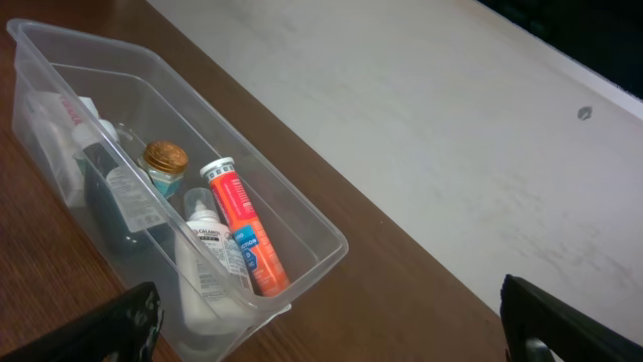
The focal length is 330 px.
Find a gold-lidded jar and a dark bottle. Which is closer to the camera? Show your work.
Gold-lidded jar: at (164, 157), depth: about 31.6 cm
Dark bottle: at (122, 209), depth: about 25.1 cm
Depths: 25.1 < 31.6
Closer to the camera: dark bottle
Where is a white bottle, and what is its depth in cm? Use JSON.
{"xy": [231, 320], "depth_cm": 22.4}
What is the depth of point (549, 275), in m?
0.544
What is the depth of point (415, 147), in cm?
61.0
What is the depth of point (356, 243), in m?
0.499
